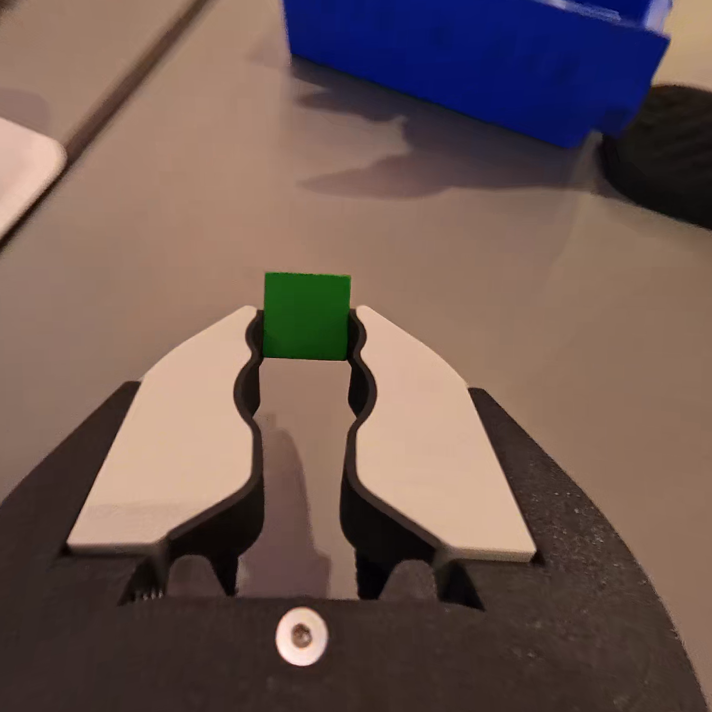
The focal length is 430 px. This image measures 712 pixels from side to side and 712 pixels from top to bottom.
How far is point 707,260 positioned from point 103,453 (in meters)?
0.41

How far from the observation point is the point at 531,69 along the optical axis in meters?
0.31

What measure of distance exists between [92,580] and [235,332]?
65mm

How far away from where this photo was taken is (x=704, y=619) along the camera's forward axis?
26.0 cm

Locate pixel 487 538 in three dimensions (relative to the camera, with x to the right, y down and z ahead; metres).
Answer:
(0.019, 0.027, 0.069)

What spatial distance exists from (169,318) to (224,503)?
245mm

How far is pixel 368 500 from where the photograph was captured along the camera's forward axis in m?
0.07

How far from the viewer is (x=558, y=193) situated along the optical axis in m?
0.35

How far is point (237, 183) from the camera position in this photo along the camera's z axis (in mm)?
324

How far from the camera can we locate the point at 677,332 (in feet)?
1.05

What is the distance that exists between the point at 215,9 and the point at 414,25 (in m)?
0.22

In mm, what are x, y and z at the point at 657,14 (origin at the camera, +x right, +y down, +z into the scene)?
(227, -265, 348)

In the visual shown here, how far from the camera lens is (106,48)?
0.36 metres

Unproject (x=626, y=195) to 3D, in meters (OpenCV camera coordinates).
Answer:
(0.204, -0.126, 0.354)

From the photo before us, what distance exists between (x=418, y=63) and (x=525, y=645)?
0.39 m

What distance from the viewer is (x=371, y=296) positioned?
30.4cm

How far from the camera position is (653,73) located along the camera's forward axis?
0.29m
